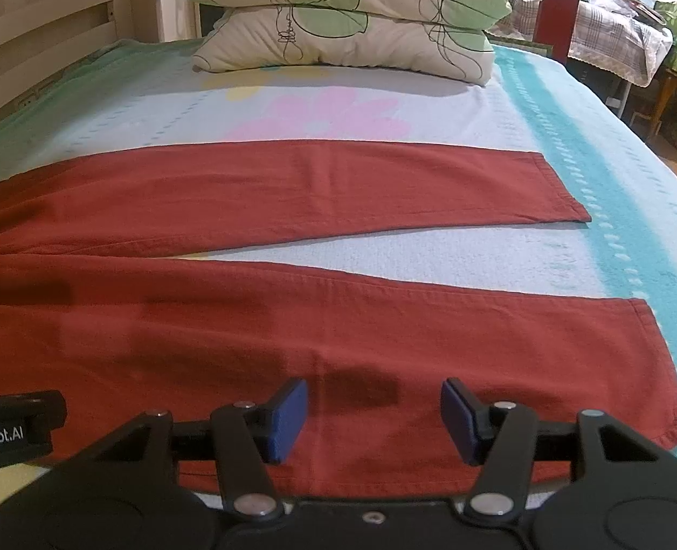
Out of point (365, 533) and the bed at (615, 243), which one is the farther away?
bed at (615, 243)

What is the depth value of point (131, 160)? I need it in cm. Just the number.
42.7

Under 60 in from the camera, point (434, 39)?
yep

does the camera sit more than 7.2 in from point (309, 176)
yep

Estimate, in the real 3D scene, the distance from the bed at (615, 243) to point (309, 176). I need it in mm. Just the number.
314

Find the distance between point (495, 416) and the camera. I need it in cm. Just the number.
9.1

